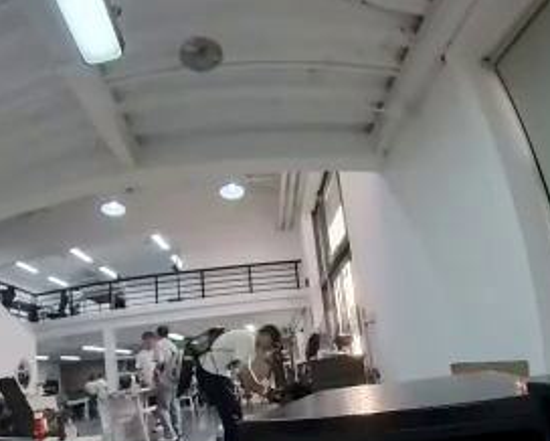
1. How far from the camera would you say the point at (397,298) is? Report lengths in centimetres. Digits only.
238.6
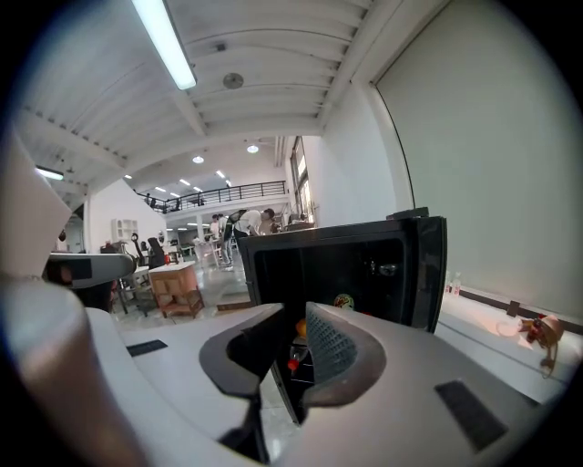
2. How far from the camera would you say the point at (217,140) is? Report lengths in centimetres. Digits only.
180.7
